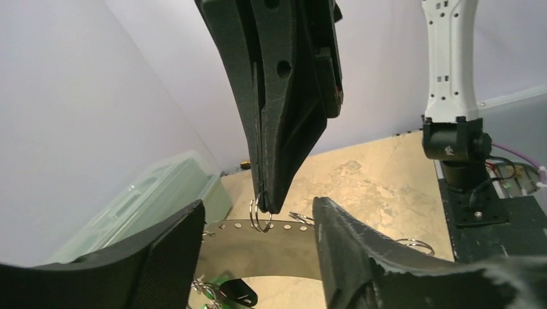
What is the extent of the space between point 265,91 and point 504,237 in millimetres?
441

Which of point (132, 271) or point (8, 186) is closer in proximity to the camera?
point (132, 271)

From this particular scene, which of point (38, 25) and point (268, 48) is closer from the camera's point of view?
point (268, 48)

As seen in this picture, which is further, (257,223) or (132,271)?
(257,223)

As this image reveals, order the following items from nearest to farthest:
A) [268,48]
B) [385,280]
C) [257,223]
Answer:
[385,280], [268,48], [257,223]

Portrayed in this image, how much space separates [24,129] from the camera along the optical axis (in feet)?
1.949

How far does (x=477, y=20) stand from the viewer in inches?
23.09

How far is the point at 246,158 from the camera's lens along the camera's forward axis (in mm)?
1043

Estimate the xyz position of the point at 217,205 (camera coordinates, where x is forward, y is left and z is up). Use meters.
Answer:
(0.765, 0.166, -0.133)

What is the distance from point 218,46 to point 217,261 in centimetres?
13.2

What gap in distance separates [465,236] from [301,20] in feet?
1.454

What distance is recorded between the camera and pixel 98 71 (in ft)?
2.491

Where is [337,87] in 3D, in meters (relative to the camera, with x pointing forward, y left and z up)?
(0.185, -0.040, 0.046)

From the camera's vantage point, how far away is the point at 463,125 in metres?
0.406

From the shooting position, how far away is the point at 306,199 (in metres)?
0.698

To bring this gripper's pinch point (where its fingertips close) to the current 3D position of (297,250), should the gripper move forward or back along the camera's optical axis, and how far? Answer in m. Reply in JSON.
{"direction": "forward", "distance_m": 0.020}

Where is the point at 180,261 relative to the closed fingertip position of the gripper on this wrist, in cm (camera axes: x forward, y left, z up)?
(-4.1, 3.0, -1.7)

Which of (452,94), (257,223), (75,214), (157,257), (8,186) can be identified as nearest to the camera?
(157,257)

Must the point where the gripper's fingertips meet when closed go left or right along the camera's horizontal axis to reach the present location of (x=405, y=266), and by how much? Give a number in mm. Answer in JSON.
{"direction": "right", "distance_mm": 38}

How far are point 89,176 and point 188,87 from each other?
409 mm

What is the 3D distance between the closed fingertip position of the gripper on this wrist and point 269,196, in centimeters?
0.9

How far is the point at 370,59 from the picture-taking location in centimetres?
70.0

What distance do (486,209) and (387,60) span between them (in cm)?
41.4

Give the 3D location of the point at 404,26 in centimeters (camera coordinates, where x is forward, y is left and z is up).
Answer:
(63.2, -29.2, 30.2)

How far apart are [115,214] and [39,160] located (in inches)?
8.04

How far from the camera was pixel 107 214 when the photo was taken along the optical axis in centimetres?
64.8

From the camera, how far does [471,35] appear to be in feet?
1.303
